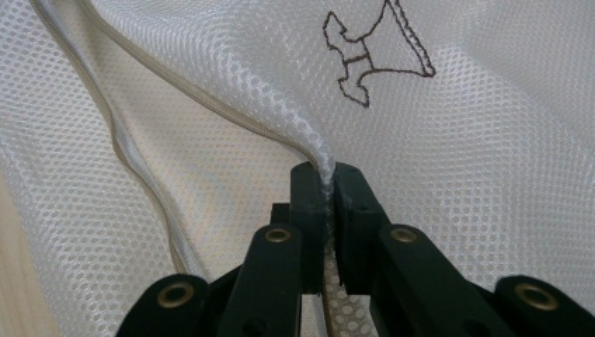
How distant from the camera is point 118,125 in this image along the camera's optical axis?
17.4 cm

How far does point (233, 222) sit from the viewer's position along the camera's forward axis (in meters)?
0.158

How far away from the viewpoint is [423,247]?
0.070 metres

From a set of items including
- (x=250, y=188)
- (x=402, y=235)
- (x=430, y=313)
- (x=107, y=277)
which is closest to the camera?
(x=430, y=313)

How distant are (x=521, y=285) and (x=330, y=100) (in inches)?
5.09

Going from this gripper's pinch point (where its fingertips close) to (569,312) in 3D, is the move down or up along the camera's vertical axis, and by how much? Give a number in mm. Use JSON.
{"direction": "down", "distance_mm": 19}

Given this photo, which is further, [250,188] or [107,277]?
[250,188]

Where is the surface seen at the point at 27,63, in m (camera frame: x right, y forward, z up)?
(-0.149, 0.167, 0.058)

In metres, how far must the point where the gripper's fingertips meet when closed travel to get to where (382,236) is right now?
0.042

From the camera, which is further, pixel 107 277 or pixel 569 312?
pixel 107 277

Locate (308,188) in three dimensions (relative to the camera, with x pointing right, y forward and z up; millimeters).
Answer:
(3, 93, -6)

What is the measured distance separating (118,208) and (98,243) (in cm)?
2.1

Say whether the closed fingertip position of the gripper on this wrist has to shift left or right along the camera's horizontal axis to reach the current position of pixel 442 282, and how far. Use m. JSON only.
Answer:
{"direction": "right", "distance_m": 0.019}

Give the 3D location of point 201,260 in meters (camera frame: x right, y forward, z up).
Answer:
(-0.048, 0.153, -0.046)

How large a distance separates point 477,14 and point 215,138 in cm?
18.7

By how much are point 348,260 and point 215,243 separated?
0.094 m

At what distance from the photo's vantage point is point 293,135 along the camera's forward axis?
0.376ft

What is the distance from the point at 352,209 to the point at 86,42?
0.194 meters

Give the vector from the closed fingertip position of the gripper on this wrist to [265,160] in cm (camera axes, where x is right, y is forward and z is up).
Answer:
(-2.5, 4.5, 1.0)

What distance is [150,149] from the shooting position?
173 millimetres

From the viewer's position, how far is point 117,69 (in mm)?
181

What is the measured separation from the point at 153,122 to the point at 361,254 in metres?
0.145

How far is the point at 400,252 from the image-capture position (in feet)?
0.224

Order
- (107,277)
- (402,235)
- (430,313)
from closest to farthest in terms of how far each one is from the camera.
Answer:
(430,313) < (402,235) < (107,277)

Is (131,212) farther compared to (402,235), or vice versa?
(131,212)

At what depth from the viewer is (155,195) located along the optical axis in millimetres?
162

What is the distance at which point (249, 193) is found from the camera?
0.158 meters
